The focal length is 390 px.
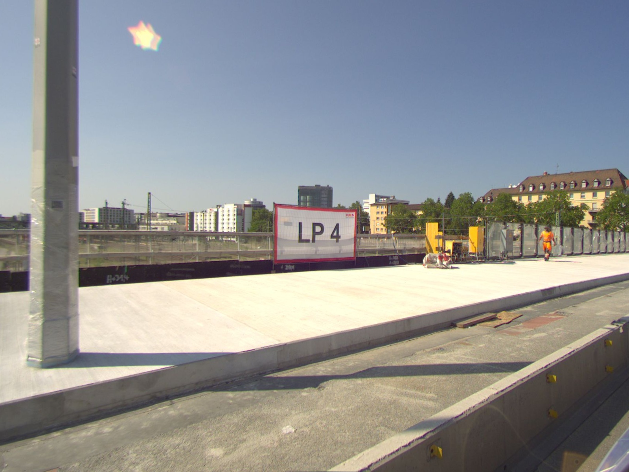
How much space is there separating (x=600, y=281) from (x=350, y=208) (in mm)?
8305

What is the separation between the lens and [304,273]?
10952mm

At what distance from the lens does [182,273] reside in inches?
401

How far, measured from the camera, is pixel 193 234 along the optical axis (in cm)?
1039

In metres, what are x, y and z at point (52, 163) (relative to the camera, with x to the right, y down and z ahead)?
(-2.53, -0.68, 3.87)

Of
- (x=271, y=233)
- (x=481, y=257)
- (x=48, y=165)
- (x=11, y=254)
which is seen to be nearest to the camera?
(x=48, y=165)

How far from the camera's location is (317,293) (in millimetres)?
7945

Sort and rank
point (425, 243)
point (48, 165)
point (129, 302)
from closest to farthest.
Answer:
1. point (48, 165)
2. point (129, 302)
3. point (425, 243)

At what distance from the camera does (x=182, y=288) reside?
814 centimetres

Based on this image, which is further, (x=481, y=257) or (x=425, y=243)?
(x=481, y=257)

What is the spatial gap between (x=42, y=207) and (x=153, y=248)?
6044 millimetres

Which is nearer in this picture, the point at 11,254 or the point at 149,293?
the point at 149,293

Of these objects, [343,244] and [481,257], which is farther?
[481,257]

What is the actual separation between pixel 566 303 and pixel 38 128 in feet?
33.2

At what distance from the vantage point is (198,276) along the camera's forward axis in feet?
34.2

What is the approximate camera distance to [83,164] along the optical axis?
13.6 ft

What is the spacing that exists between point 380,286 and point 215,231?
4.72 m

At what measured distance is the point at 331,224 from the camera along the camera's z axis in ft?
42.8

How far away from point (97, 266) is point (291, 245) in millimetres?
5236

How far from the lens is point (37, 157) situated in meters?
3.89

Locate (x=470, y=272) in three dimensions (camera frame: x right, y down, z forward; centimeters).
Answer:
(490, 111, 1205)

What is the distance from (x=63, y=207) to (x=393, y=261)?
12.6m

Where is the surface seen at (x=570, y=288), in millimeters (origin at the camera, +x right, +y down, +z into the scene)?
(7002, 1372, 10420)
